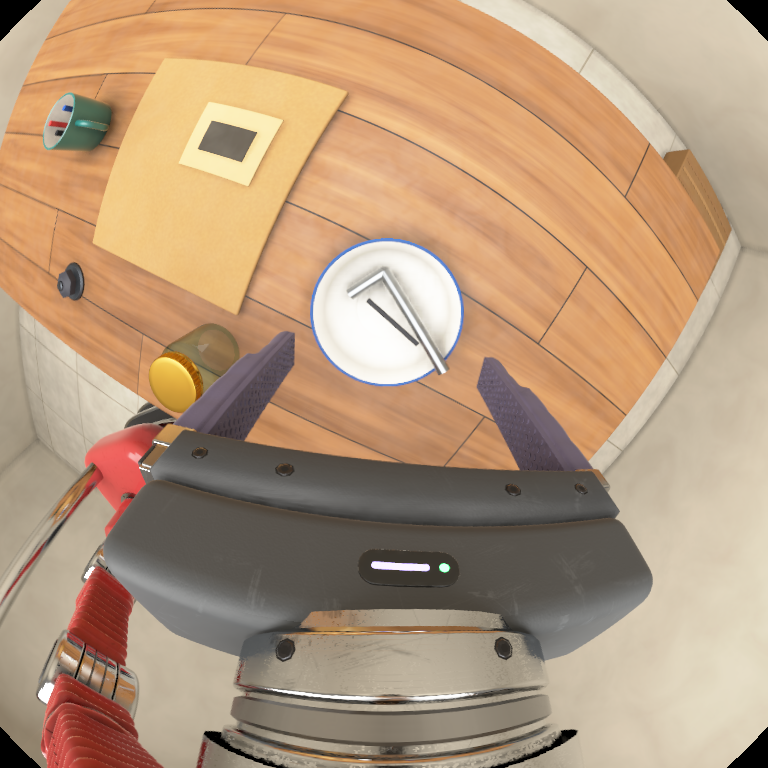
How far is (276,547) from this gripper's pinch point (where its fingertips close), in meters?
0.166

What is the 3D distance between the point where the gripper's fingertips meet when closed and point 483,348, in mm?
253

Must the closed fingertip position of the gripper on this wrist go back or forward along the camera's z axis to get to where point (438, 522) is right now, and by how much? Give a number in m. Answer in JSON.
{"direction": "back", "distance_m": 0.144}

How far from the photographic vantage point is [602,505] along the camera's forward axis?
6.8cm

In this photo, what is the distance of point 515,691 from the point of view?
26 millimetres

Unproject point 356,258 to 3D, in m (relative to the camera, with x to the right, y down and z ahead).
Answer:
(-0.032, -0.148, 0.344)

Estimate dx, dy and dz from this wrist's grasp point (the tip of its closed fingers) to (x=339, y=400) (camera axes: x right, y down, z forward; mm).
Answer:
(-70, 41, 250)

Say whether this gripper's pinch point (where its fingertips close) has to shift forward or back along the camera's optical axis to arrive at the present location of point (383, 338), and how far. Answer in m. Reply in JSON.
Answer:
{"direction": "forward", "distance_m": 0.199}

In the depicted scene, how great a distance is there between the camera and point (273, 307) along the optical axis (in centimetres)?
39.6

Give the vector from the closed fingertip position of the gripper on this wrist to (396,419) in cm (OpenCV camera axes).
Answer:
(1.6, 7.0, 26.4)

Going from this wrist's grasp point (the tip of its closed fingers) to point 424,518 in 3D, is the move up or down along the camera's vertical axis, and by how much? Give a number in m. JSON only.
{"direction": "down", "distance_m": 0.046}

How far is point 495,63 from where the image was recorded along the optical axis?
0.765ft

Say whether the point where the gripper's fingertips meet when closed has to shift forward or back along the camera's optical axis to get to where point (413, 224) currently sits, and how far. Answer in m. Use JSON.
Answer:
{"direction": "forward", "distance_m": 0.140}

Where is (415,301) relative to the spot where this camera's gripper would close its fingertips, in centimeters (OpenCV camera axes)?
(3.7, -8.9, 17.7)

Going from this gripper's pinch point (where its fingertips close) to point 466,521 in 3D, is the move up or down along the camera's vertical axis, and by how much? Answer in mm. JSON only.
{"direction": "down", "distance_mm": 47}

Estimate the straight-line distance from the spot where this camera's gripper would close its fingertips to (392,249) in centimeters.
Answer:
19.0

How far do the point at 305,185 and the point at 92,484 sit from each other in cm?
75.4

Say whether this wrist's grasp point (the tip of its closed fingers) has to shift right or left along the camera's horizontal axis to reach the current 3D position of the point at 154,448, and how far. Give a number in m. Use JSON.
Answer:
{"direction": "left", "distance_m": 0.078}

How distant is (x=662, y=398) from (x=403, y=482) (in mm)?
2097

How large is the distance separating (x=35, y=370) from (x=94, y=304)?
2.363 metres
